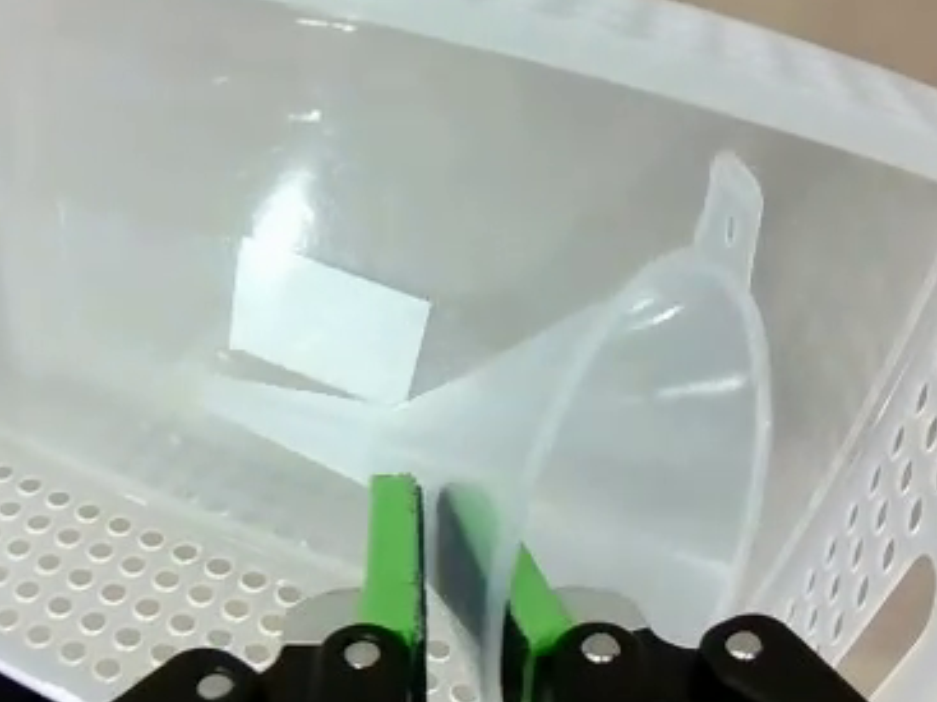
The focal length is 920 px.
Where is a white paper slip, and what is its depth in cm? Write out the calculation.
Pixel: (328, 320)
Endpoints: (235, 288), (416, 358)
Span in the image = sqrt((416 - 235)^2 + (358 - 288)^2) = 194 px
Real span ≈ 5.1 cm
Depth = focal length * real span / span in the image = 920 * 5.1 / 194 = 24.2 cm
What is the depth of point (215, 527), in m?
0.29
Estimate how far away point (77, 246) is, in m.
0.25
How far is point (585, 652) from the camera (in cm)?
10.2
